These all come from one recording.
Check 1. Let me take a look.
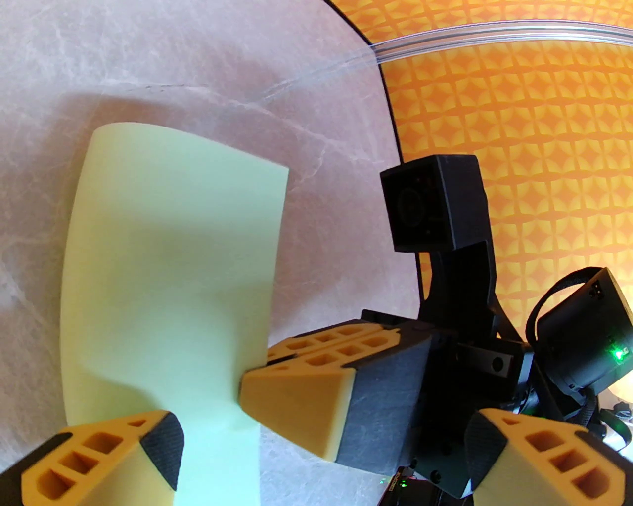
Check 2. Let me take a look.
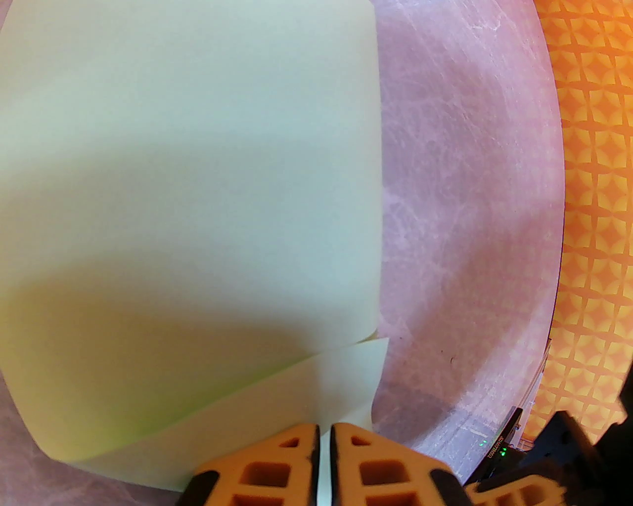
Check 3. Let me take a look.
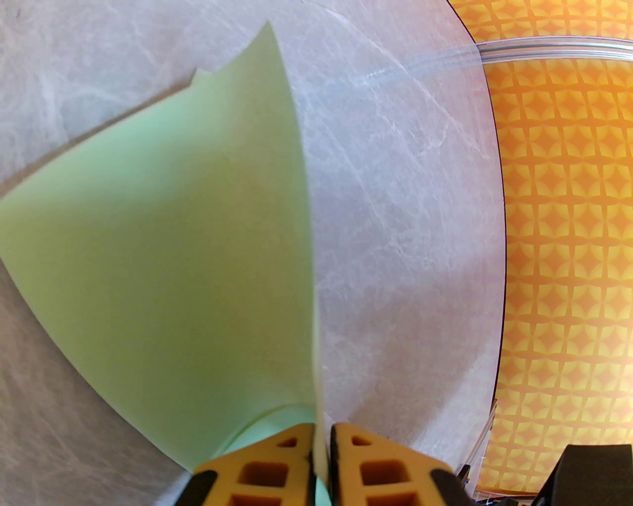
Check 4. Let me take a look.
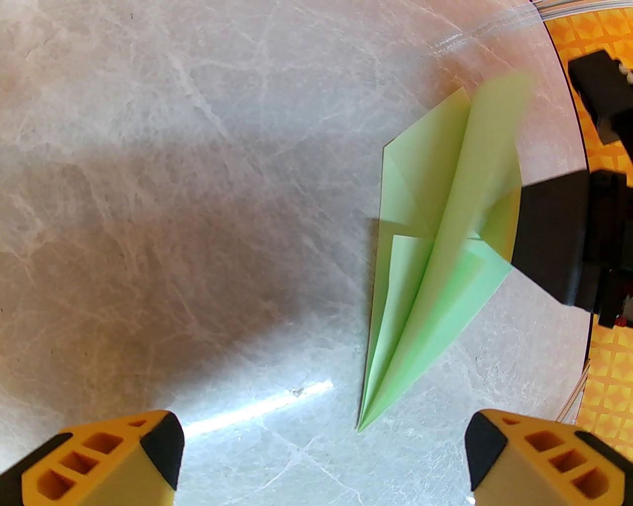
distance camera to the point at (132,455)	6 cm.
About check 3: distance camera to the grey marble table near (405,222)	19 cm.
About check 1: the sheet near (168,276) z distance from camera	10 cm.
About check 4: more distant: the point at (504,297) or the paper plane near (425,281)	The point at (504,297).
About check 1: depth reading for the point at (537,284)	54 cm.
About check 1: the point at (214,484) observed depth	11 cm.
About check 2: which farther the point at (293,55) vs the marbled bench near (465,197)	The marbled bench near (465,197).
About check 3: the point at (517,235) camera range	53 cm.
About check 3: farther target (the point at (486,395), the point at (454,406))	The point at (486,395).
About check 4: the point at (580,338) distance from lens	38 cm.
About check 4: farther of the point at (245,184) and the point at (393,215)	The point at (393,215).
